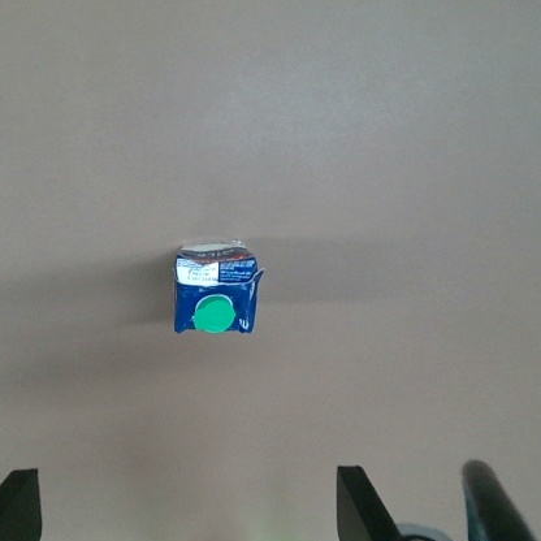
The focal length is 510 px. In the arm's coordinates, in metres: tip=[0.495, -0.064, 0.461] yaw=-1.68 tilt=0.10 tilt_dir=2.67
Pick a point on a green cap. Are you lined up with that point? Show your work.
Green cap: at (213, 316)
Where the gripper would land: (216, 299)
Offset right in the picture ≈ -0.002 m
Offset up in the picture ≈ -0.014 m
Picture right, in the arm's axes = (cos(yaw), sin(yaw)) = (cos(-1.68), sin(-1.68)) = (-0.109, -0.994)
Picture up, in the arm's axes = (-sin(yaw), cos(yaw)) = (0.994, -0.109)
Move = offset right * picture right + offset up * picture up = -0.002 * (-0.109, -0.994) + (-0.014) * (0.994, -0.109) = (-0.014, 0.004) m
Target = tip + move = (0.495, -0.064) + (-0.014, 0.004) = (0.481, -0.060) m
Length of the move = sqrt((-0.014)^2 + 0.004^2) = 0.015 m
Lined up (within 0.02 m)? 0.015 < 0.02, so yes
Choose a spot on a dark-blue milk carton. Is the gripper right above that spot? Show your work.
Dark-blue milk carton: at (216, 273)
Where the gripper would land: (216, 299)
Offset right in the picture ≈ 0.000 m
Offset up in the picture ≈ 0.021 m
Picture right, in the arm's axes = (cos(yaw), sin(yaw)) = (cos(-1.68), sin(-1.68)) = (-0.109, -0.994)
Picture up, in the arm's axes = (-sin(yaw), cos(yaw)) = (0.994, -0.109)
Move = offset right * picture right + offset up * picture up = 0.000 * (-0.109, -0.994) + 0.021 * (0.994, -0.109) = (0.021, -0.002) m
Target = tip + move = (0.495, -0.064) + (0.021, -0.002) = (0.516, -0.066) m
Length of the move = sqrt(0.021^2 + (-0.002)^2) = 0.021 m
Lined up (within 0.02 m)? 0.021 >= 0.02, so no
